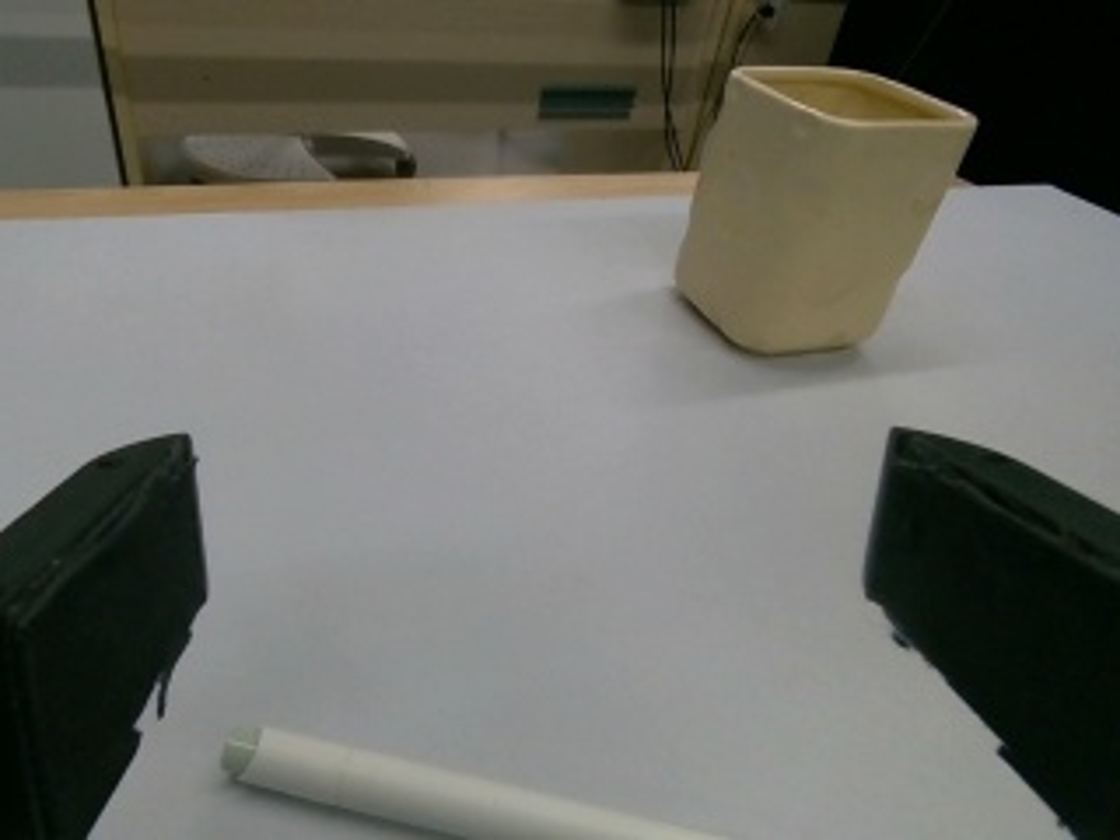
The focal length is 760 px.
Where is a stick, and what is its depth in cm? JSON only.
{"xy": [446, 792], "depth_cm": 17.2}
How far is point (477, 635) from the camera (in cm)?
21.9
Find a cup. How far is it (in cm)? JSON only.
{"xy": [817, 201], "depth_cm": 29.9}
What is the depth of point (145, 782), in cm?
17.7
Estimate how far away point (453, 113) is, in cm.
147.8
